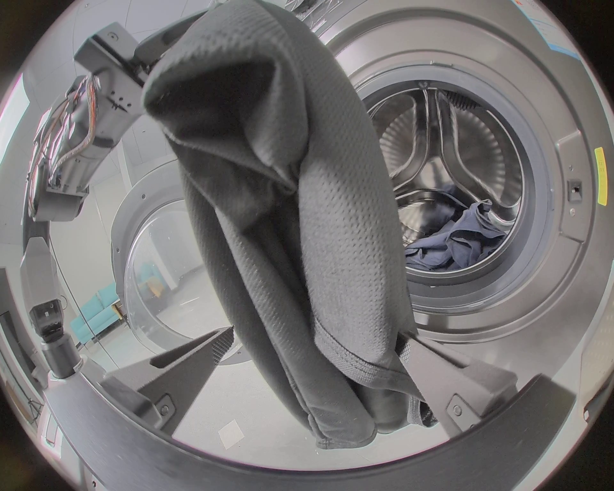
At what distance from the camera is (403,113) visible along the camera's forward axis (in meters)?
0.32

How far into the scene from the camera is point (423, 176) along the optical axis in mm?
357

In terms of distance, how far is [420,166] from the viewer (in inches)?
13.63

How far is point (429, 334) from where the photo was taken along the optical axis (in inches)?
8.83

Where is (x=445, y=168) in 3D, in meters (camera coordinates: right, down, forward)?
(0.327, -0.183, 0.303)

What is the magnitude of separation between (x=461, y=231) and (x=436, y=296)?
0.13 m

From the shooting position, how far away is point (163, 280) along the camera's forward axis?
257 millimetres

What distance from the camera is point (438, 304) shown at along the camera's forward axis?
0.654 ft

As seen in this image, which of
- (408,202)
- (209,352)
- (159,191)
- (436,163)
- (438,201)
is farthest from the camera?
(408,202)

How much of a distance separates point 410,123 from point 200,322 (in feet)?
2.22

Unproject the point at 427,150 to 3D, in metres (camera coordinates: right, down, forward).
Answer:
(0.289, -0.230, 0.313)

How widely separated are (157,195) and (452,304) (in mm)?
508

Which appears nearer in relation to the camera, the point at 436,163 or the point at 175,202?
the point at 175,202

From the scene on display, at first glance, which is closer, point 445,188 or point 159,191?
point 159,191

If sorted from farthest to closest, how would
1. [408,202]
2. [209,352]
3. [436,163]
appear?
[408,202], [436,163], [209,352]

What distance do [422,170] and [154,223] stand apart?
1.972ft

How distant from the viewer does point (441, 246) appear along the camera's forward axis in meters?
0.29

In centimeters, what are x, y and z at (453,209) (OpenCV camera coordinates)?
(38.9, -9.6, 34.9)

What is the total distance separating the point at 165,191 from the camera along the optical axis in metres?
0.23

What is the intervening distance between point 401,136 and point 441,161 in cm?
12.1

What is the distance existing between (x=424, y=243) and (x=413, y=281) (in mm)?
120

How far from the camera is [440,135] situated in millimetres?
278

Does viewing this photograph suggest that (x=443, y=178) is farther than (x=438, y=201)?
No
